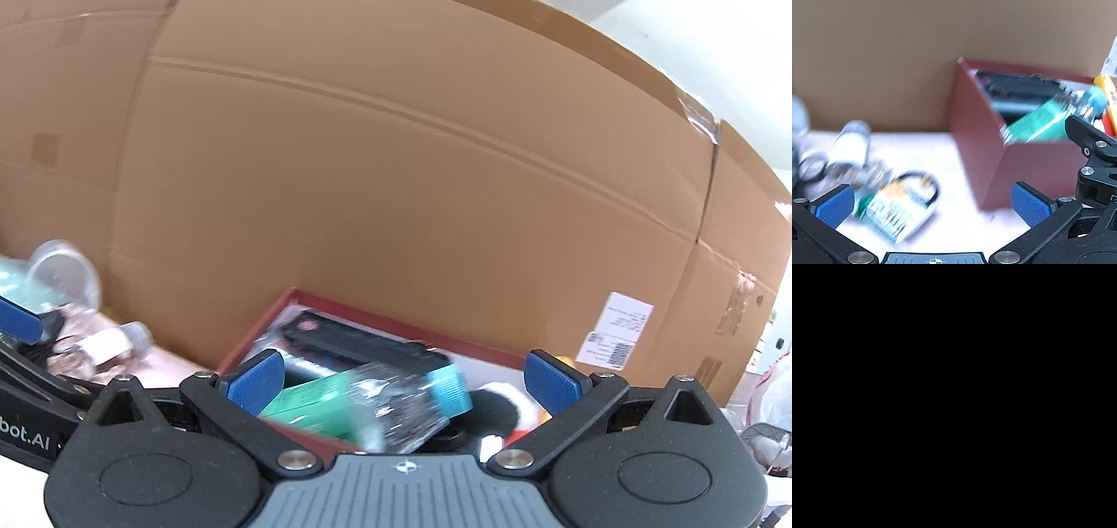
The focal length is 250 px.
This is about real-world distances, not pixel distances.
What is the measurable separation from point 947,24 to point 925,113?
0.458 ft

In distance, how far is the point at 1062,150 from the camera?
0.742ft

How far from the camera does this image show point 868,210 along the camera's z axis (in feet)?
0.728

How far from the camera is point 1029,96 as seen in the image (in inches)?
11.75

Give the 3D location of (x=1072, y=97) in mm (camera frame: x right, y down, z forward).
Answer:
(131, -37, 254)

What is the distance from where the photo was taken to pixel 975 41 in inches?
13.01

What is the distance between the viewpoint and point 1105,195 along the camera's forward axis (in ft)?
0.358

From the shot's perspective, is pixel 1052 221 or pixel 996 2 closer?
pixel 1052 221

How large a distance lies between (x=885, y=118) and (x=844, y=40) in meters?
0.134

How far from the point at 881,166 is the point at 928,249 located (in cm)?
9.9

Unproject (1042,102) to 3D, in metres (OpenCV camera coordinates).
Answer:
(0.110, -0.035, 0.298)

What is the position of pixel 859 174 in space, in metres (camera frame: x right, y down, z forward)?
(-0.090, 0.041, 0.225)

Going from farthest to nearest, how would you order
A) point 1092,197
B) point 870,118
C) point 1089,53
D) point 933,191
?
point 1089,53
point 870,118
point 933,191
point 1092,197

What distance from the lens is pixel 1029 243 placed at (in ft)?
0.222

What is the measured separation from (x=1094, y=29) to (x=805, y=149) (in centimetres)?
50.1

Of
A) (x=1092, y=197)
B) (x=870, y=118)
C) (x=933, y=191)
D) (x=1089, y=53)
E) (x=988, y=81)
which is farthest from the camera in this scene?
(x=1089, y=53)

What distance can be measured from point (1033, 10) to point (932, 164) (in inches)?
10.21

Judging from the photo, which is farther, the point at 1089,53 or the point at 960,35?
the point at 1089,53

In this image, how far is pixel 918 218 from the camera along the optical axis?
23.2cm

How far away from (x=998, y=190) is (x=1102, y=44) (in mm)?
355

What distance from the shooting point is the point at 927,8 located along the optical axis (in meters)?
0.284

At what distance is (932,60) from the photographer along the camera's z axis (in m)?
0.331

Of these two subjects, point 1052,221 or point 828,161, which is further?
point 828,161
